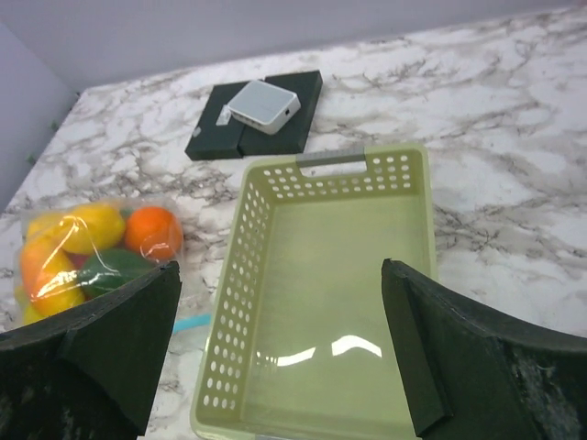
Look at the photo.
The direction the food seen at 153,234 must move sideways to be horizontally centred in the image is right.
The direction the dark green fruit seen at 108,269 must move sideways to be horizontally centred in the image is right.
